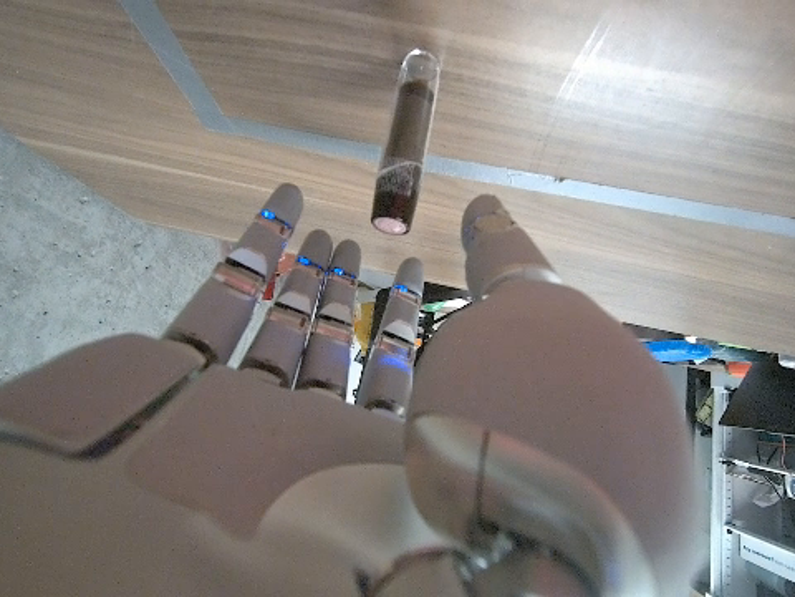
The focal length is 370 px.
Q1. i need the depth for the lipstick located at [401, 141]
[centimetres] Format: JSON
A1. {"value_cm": 15.4}

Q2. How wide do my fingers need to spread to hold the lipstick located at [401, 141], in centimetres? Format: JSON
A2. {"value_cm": 1.7}

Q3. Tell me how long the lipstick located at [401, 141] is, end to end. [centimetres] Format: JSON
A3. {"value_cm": 8.0}

